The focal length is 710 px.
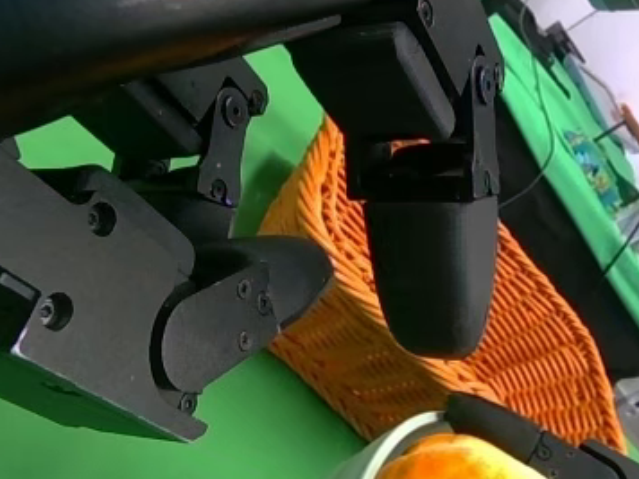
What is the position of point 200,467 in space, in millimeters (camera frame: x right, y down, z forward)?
(-47, 92, 298)

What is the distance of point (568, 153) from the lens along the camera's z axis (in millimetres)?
974

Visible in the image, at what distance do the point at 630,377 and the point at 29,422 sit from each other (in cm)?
97.1

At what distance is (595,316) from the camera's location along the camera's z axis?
991 mm

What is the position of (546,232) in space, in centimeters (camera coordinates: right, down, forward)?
(31.5, -1.0, 94.7)

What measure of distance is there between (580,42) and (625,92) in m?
0.200

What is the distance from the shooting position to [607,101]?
1.729 meters

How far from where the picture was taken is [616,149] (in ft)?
4.378

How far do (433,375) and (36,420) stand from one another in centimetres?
15.8

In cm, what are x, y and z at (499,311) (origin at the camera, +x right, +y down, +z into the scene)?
(13.4, 5.3, 51.2)

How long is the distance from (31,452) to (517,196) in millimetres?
781

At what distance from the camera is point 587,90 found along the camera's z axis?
4.849ft

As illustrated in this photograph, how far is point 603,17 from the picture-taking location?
71.22 inches

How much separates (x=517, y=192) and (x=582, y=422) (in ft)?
1.688

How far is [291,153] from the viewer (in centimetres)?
48.8

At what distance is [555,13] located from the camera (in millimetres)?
1818

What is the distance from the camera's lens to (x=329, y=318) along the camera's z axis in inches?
12.92
